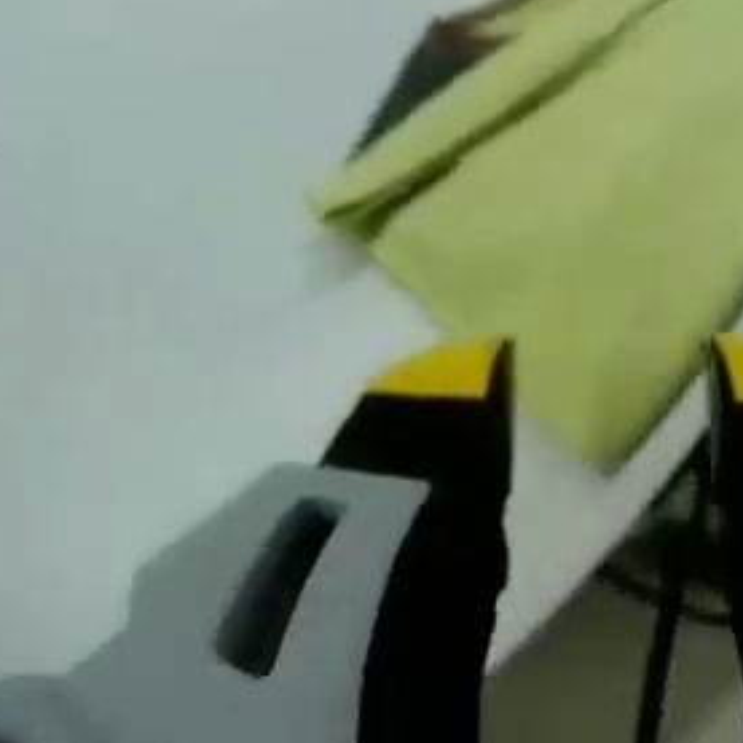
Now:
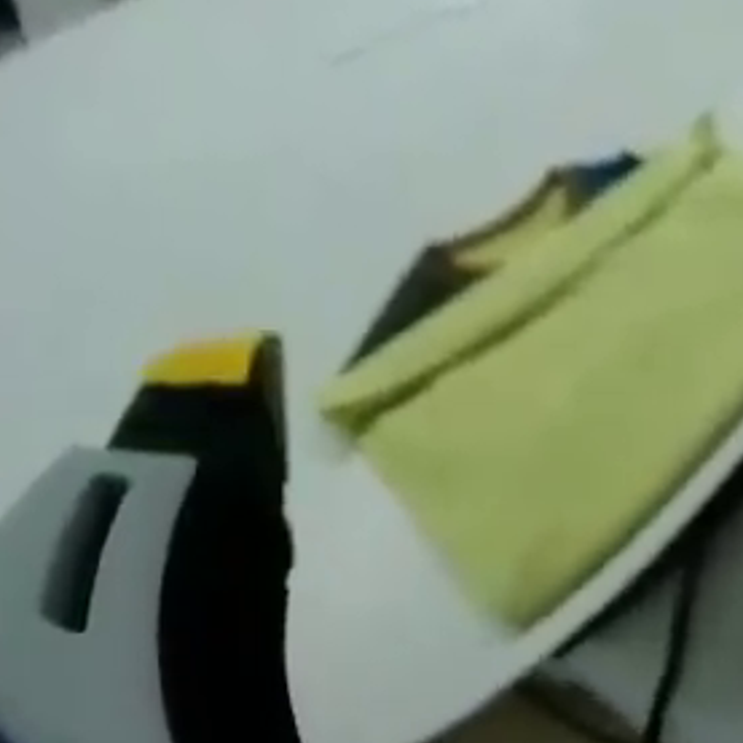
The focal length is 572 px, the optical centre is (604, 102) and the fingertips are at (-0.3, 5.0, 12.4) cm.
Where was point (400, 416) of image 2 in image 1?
[420, 208]
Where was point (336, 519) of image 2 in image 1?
[346, 346]
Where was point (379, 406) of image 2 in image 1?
[395, 198]
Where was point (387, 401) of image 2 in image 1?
[404, 190]
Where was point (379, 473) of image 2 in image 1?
[398, 283]
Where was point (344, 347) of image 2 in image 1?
[350, 134]
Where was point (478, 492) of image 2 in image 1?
[529, 291]
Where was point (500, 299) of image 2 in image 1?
[525, 66]
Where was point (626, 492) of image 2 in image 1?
[720, 267]
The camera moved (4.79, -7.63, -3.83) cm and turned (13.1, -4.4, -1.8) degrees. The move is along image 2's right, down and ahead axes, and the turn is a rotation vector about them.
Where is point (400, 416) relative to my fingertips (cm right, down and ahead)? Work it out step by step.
Match in image 1: (420, 208)
Lens distortion: too large to triangulate
Depth ≈ 27.1 cm
Right of the camera ≈ -11.5 cm
Down from the camera ≈ 17.6 cm
From the fingertips = (right, down, depth) - fingertips = (-11.5, 17.6, 27.1) - (-0.3, 5.0, 12.4) = (-11.2, 12.6, 14.7) cm
Between the fingers? no
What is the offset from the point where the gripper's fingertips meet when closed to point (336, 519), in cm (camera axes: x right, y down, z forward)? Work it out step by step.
Match in image 1: (346, 346)
Lens distortion: too large to triangulate
Depth ≈ 21.3 cm
Right of the camera ≈ -13.9 cm
Down from the camera ≈ 21.6 cm
From the fingertips = (right, down, depth) - fingertips = (-13.9, 21.6, 21.3) - (-0.3, 5.0, 12.4) = (-13.6, 16.6, 8.9) cm
Between the fingers? no
